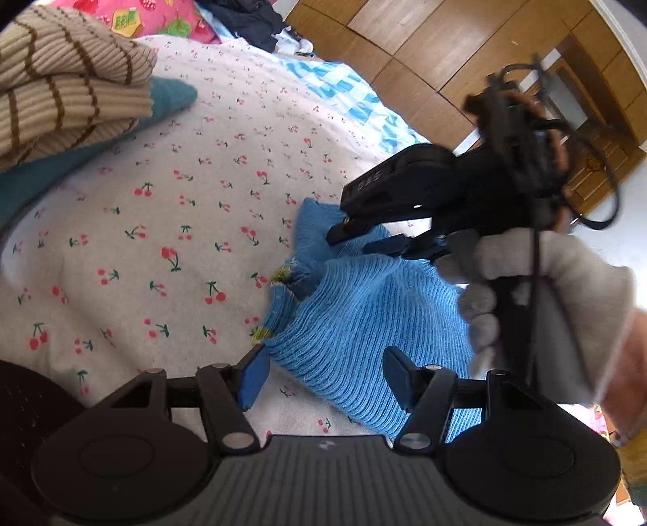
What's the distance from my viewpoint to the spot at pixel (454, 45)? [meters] 1.510 m.
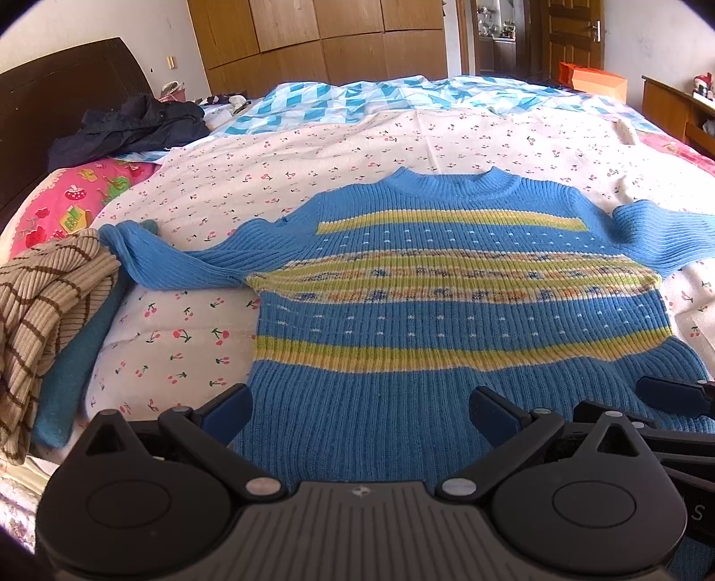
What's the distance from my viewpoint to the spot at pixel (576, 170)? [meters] 0.369 m.
